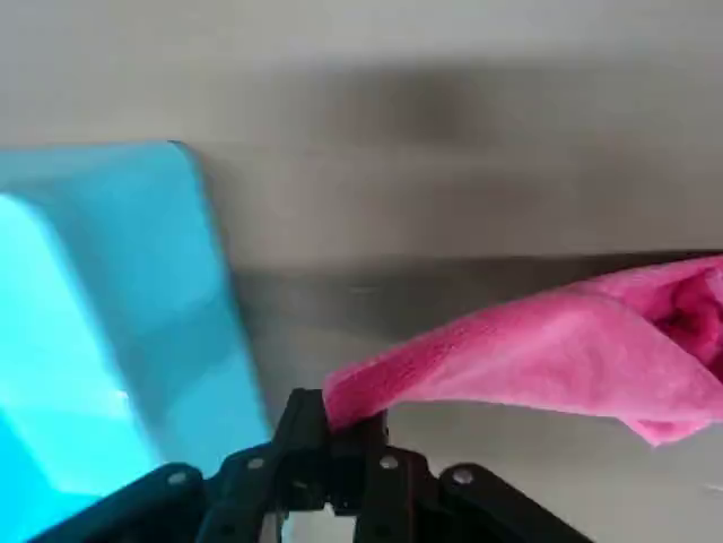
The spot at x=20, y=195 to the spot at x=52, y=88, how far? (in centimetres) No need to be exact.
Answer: approx. 12 cm
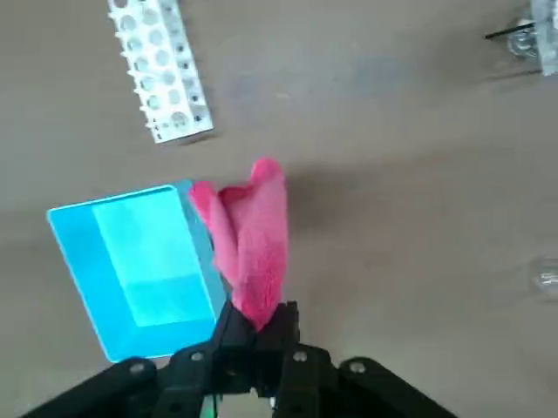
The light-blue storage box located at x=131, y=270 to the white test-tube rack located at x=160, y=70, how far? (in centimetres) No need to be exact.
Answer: approx. 42 cm
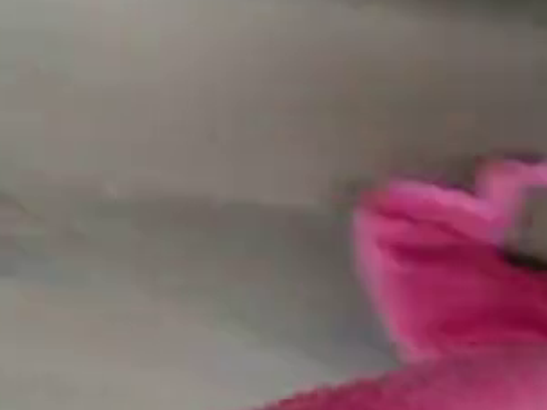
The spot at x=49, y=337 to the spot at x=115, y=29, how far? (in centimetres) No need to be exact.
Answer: approx. 13 cm
